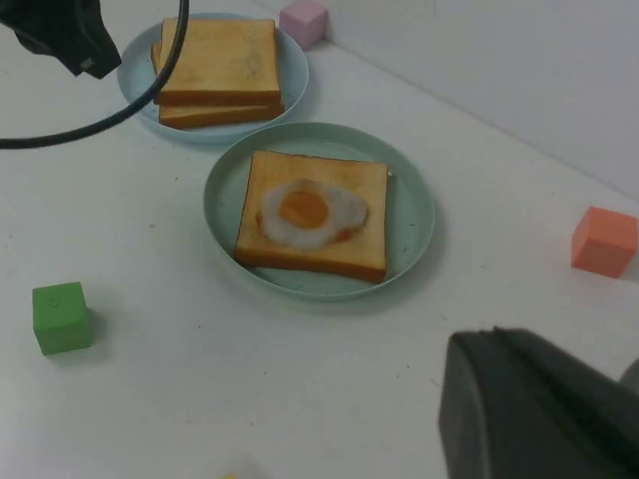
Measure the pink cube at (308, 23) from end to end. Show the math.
True size ≈ 5.0 cm
Opposite edges: (288, 5), (323, 37)
Apparent size = √((323 - 288)² + (37 - 5)²) = 47 px
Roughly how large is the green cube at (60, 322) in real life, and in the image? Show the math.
True size ≈ 4.7 cm
Opposite edges: (53, 285), (66, 350)
Apparent size = √((66 - 53)² + (350 - 285)²) = 66 px
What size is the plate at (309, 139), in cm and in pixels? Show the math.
True size ≈ 18.7 cm
Opposite edges: (204, 211), (434, 211)
Apparent size = 434 - 204 = 230 px
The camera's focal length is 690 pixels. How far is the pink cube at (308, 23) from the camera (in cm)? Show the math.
Distance from the camera = focal length × true size / apparent size = 690 × 5.0 / 47 = 73.4 cm
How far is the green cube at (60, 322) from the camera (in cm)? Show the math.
Distance from the camera = focal length × true size / apparent size = 690 × 4.7 / 66 = 49.1 cm
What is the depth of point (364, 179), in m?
0.583
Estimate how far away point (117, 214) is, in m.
0.586
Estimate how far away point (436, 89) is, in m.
0.674
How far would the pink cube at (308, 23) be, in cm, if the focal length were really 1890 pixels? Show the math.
Distance from the camera = focal length × true size / apparent size = 1890 × 5.0 / 47 = 201.1 cm
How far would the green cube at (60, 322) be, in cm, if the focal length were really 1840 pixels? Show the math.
Distance from the camera = focal length × true size / apparent size = 1840 × 4.7 / 66 = 131.0 cm
